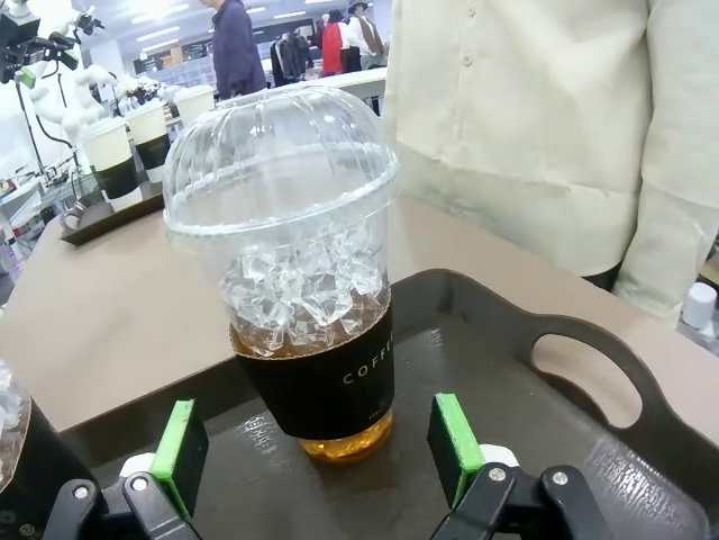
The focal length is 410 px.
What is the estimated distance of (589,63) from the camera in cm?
29.7

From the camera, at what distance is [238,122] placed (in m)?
0.12

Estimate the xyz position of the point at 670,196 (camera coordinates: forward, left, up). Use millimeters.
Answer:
(308, -300, 81)

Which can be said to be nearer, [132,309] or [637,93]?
[637,93]

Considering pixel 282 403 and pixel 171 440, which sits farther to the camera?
pixel 282 403

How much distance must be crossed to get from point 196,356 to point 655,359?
0.34m

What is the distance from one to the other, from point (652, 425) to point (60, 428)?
1.339 ft

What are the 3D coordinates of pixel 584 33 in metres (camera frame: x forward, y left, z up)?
(0.289, -0.209, 0.230)

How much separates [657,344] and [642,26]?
288mm

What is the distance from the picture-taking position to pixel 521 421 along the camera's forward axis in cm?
21.1

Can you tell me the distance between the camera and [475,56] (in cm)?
38.3

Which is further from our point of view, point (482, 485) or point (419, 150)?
point (419, 150)

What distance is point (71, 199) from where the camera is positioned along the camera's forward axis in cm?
198.8

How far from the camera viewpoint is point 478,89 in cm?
39.7

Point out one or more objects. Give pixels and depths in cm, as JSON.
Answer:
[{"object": "tray handle", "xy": [584, 377], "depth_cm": 22.5}]

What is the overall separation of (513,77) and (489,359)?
28.4cm

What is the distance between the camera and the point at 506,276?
0.33m

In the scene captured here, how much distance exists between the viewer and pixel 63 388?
28.9cm
